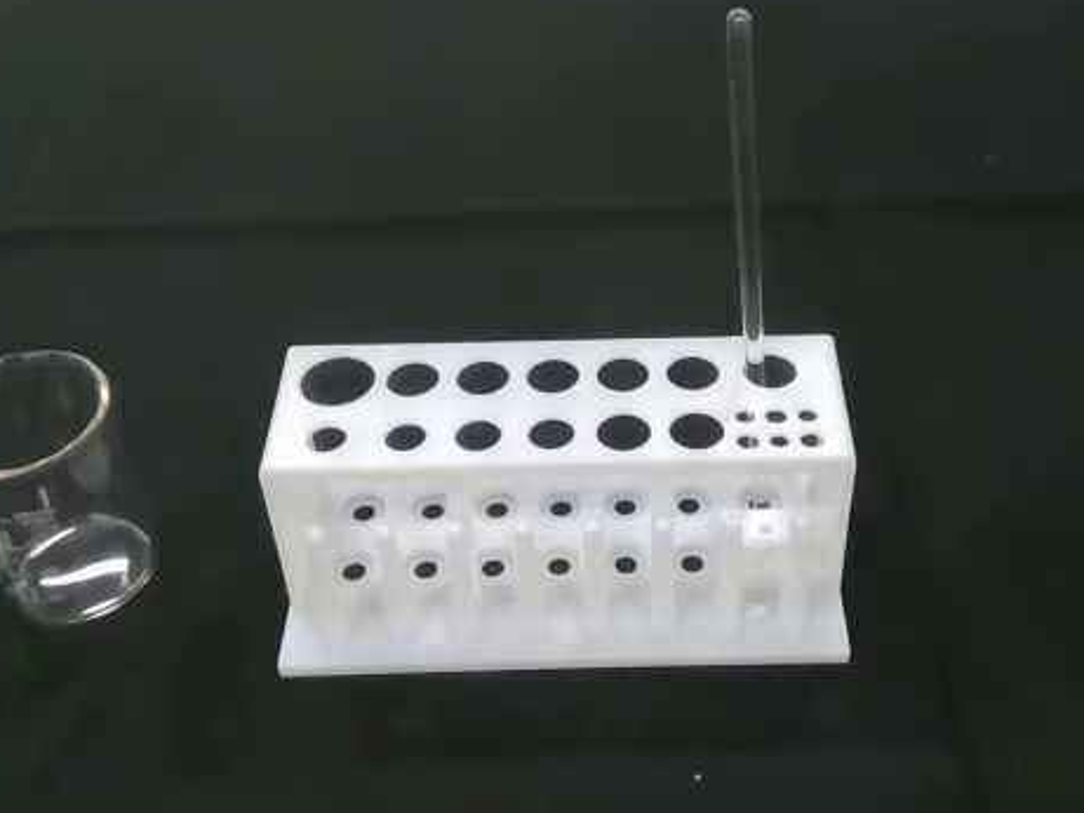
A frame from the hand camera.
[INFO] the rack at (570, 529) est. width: 132 millimetres
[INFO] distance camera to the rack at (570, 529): 568 millimetres
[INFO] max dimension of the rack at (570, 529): 228 millimetres
